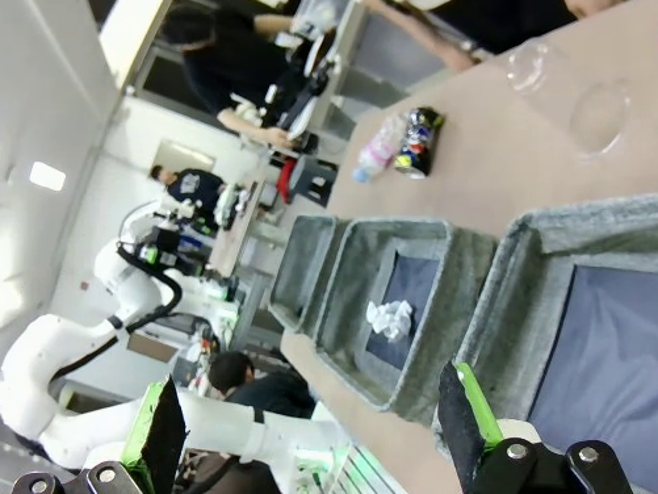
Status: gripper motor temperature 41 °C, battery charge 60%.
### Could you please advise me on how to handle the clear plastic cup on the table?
Grip it gently by its sides, since thin plastic can easily be crushed.

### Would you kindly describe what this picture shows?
A tilted view of a busy robotics workspace, with grey fabric bins and a few drink containers on a table, white robot arms, and people working in the background.

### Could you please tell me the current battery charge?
60%

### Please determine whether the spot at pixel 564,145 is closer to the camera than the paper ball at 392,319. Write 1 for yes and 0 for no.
1

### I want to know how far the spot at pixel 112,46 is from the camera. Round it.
478 centimetres

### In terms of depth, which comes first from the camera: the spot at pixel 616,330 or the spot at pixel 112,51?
the spot at pixel 616,330

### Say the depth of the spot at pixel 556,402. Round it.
36 centimetres

